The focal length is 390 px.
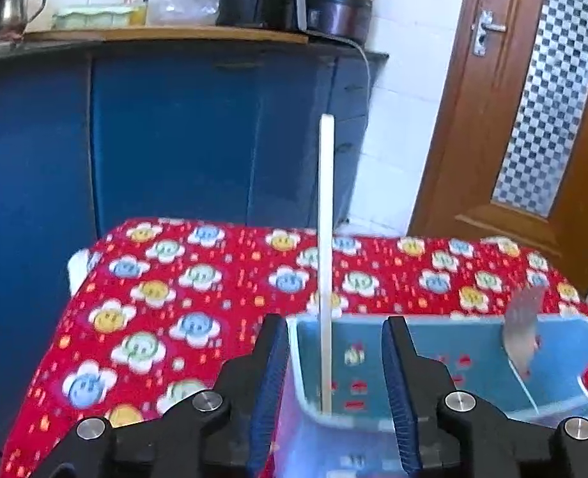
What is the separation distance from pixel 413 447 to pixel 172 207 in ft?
2.615

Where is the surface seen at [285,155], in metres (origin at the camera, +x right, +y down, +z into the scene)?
(-0.027, -0.242, 1.132)

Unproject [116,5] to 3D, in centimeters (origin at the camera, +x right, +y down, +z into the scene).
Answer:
(-51.5, -63.5, 88.2)

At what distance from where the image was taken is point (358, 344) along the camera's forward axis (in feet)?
0.624

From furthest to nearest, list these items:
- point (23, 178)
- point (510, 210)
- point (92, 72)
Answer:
point (510, 210) > point (92, 72) > point (23, 178)

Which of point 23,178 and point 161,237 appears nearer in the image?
point 161,237

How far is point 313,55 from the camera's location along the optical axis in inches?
41.21

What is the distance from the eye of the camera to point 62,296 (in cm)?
62.3

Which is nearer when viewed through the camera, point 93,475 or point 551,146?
point 93,475

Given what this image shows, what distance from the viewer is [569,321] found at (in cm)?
19.8

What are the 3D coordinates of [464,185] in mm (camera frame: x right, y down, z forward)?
(676, -209, 1457)

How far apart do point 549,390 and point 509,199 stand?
1394 mm

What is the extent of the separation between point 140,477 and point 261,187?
3.427 feet

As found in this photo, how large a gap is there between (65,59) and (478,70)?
4.409 ft

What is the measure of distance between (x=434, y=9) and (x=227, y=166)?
1.049 m

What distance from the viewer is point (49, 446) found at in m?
0.193

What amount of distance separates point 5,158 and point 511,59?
1.511 m

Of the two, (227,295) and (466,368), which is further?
(227,295)

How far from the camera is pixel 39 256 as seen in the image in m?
0.554

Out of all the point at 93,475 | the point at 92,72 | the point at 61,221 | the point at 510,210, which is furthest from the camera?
the point at 510,210

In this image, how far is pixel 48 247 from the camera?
0.566 m

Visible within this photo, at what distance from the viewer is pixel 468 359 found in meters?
0.204

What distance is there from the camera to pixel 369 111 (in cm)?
157.1
